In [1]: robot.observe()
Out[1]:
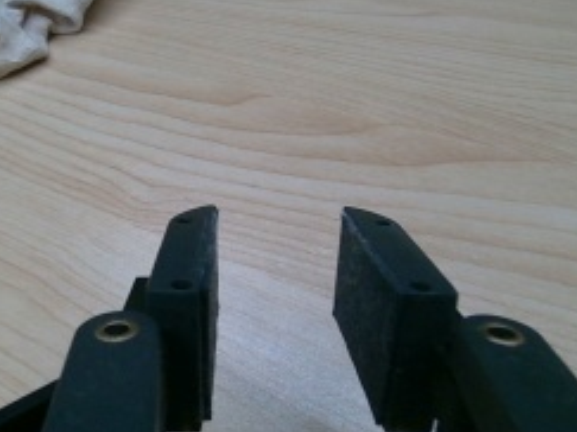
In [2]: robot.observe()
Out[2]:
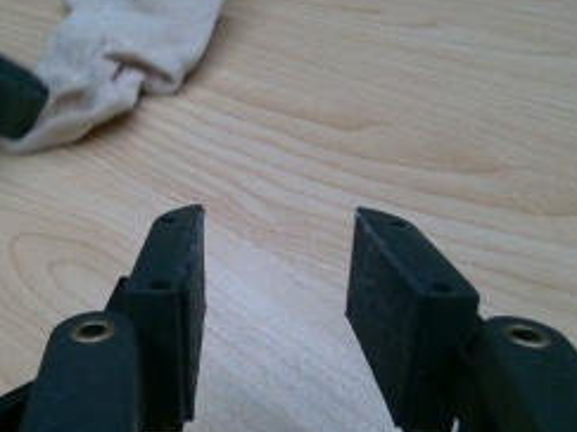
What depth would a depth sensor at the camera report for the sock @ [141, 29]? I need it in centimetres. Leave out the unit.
24.9
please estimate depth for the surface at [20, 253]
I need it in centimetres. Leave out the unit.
16.7
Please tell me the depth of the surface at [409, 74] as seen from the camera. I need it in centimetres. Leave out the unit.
24.7
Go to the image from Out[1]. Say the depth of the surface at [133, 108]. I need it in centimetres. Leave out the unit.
21.5
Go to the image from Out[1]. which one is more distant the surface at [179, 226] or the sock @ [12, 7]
sock @ [12, 7]
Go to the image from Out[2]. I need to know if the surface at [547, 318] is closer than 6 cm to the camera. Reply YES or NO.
NO
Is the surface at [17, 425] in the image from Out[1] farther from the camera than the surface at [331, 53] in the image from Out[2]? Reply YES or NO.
NO
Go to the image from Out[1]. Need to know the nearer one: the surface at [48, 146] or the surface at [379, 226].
surface at [379, 226]
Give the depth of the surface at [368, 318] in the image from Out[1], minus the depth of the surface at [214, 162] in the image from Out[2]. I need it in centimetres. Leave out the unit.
-11.5
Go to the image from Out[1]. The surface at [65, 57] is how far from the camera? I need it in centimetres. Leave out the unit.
24.5
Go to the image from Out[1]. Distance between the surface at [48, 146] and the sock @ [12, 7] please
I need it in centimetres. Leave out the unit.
10.3
